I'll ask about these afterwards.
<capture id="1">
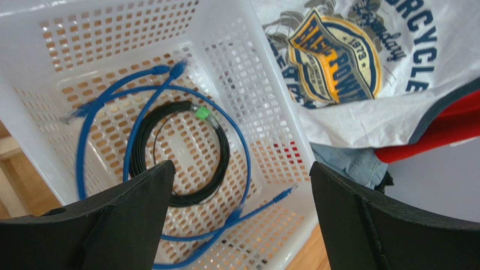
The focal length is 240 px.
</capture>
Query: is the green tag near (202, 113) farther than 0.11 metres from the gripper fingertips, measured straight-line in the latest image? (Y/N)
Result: Y.
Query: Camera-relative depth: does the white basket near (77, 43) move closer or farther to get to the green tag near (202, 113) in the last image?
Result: Farther.
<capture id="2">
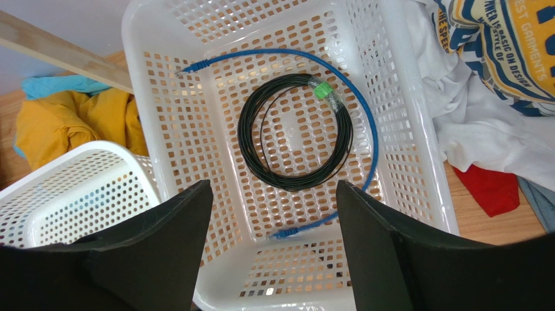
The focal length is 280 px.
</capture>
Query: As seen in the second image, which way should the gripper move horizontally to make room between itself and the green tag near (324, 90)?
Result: Left.
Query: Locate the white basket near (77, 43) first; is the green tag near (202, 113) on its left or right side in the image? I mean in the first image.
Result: Right.
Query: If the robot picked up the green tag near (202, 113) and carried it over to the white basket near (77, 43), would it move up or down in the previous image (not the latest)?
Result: Up.
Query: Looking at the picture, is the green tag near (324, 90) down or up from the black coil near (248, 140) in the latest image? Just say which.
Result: Up.
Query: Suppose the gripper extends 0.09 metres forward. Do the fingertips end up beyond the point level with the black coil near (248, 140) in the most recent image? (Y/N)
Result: N.
